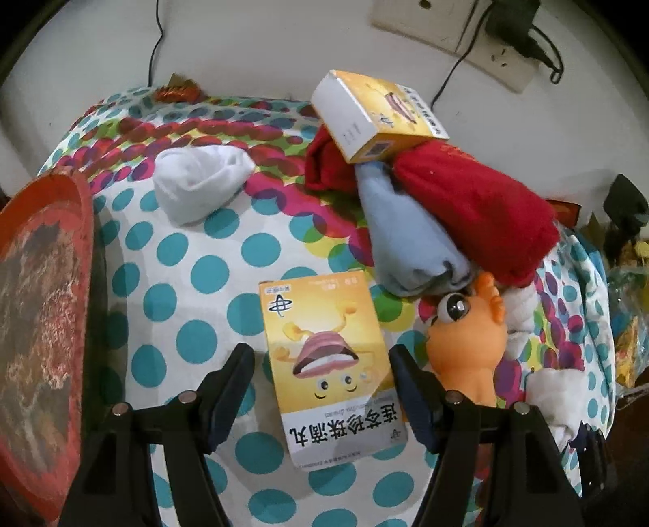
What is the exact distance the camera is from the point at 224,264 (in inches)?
5.56

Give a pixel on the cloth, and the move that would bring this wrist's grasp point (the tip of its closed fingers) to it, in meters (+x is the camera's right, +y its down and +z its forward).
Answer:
[191,304], offset (-0.073, -0.021, -0.002)

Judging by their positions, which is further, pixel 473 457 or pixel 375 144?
pixel 375 144

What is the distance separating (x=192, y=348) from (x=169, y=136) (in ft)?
0.691

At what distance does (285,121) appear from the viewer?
21.2 cm

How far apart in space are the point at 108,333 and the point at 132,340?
0.021 metres

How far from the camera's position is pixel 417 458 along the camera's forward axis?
0.108 meters

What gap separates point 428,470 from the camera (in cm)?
10.4

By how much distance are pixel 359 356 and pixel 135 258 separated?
15.2 centimetres

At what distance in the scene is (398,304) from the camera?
147 mm

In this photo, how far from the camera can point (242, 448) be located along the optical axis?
0.330 feet

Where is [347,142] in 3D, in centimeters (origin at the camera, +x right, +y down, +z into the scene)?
(1.4, -7.2, 11.6)

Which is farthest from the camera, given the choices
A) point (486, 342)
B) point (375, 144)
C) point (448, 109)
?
point (448, 109)

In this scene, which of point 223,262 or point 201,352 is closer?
point 201,352

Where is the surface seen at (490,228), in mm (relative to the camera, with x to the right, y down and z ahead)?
(80, -24, 96)

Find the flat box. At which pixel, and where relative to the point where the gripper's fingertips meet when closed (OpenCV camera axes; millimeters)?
(331, 365), offset (5, 0, -33)

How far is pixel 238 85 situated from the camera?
0.725 feet

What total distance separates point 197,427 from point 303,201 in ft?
0.492

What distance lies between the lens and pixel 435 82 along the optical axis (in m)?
0.174
